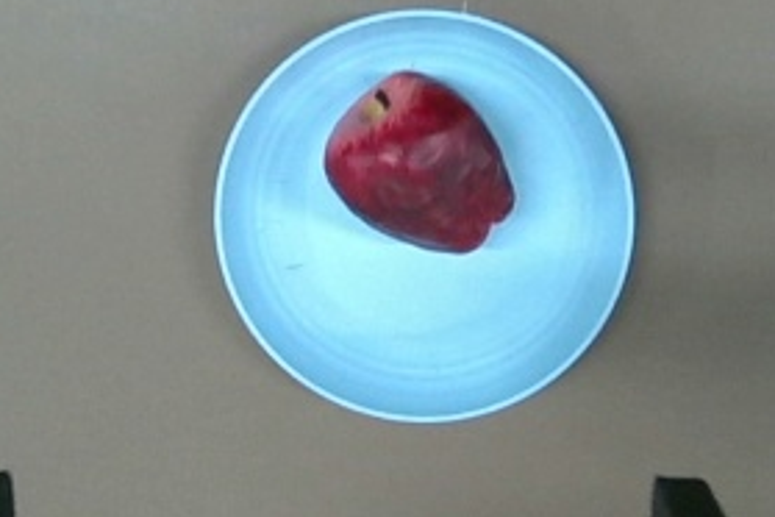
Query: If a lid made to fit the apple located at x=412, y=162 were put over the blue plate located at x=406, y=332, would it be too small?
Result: yes
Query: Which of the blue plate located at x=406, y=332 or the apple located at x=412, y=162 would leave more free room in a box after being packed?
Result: the apple
